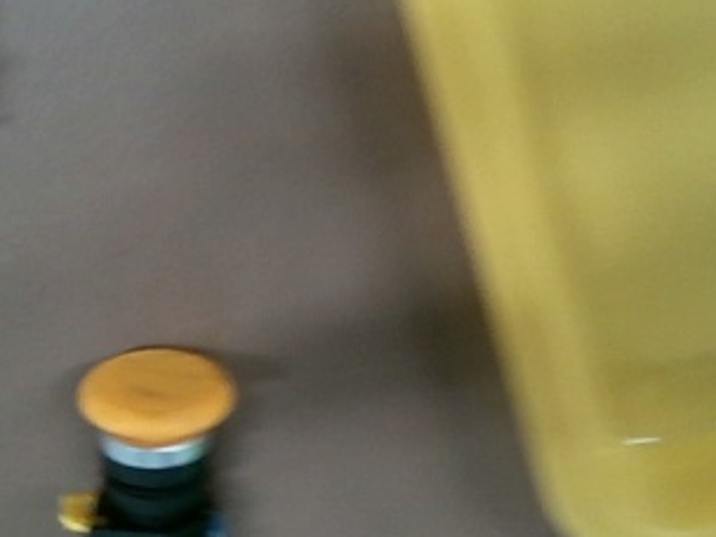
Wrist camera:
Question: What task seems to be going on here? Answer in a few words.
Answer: Unclear, perhaps moving near a container

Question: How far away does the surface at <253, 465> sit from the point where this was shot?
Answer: 25.6 centimeters.

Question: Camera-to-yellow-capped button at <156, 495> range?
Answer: 22.7 centimeters.

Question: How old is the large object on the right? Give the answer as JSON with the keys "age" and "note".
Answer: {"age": null, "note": "The age can't be told from the photo."}

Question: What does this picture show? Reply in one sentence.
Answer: A blurry view of a plain grey-brown surface with part of a yellow plastic-looking tray on the right and a round orange cap on a black and silver fitting at the bottom left.

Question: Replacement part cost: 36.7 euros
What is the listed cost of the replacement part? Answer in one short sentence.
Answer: The replacement part costs 36.7 euros.

